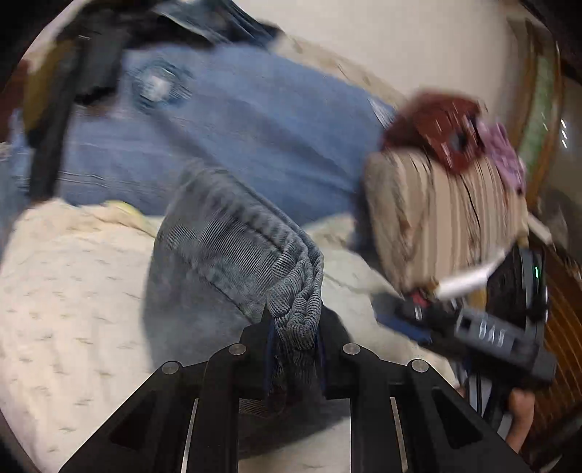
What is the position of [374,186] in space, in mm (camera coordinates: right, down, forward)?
(188, -140, 476)

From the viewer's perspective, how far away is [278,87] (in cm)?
41.9

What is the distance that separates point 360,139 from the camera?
534 millimetres

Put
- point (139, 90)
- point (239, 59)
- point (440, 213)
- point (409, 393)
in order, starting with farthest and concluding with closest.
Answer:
point (440, 213)
point (239, 59)
point (139, 90)
point (409, 393)

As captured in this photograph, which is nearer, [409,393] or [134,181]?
[409,393]

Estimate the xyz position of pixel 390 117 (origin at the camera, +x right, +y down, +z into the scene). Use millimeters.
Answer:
(310, -408, 572)

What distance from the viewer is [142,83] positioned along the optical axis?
0.963 ft

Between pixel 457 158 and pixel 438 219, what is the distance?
178 mm

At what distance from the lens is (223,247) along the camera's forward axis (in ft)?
0.406

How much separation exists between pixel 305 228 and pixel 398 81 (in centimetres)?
86.1

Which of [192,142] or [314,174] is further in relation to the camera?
[314,174]

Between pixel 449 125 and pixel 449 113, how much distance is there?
0.036m

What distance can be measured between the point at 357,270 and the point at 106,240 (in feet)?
1.738

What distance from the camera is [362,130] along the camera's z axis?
0.532m

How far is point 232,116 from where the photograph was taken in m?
0.402

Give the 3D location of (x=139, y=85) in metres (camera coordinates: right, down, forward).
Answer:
(-0.320, -0.339, 0.292)

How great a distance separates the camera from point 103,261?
0.287 meters

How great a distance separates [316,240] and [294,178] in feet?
0.492

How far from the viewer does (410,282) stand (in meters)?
0.471

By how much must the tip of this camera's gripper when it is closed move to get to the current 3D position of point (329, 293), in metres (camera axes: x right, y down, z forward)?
(0.070, 0.054, 0.287)

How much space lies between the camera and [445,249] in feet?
1.567

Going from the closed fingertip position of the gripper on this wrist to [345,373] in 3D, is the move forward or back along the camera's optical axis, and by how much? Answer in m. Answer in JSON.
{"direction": "back", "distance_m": 0.066}

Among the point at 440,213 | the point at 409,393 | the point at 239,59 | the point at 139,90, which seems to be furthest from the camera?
the point at 440,213

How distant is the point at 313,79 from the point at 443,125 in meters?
0.352

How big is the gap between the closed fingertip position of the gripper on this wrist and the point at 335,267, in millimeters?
367

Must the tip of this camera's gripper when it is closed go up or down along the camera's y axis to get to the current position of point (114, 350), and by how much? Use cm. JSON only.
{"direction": "down", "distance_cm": 9.3}

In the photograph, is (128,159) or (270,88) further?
(270,88)
